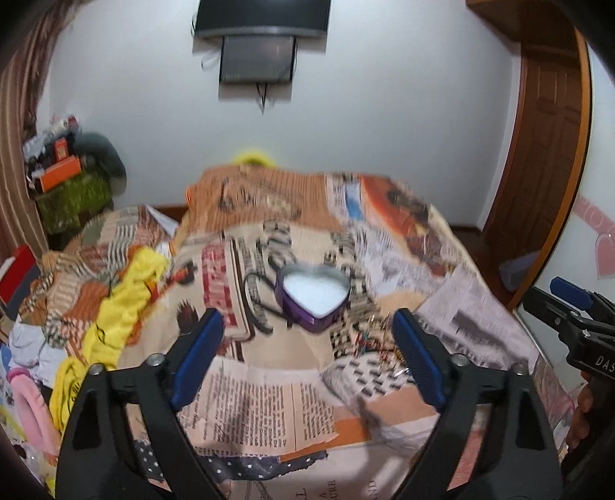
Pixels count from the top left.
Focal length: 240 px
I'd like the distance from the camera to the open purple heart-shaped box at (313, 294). 0.310 meters.
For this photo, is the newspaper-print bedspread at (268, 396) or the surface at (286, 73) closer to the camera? The newspaper-print bedspread at (268, 396).
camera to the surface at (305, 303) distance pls 0.292 meters.
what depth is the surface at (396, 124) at 1.328 meters.
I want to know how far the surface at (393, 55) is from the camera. 1.046 meters.
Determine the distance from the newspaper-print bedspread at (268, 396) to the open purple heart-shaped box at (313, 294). 0.151 meters.
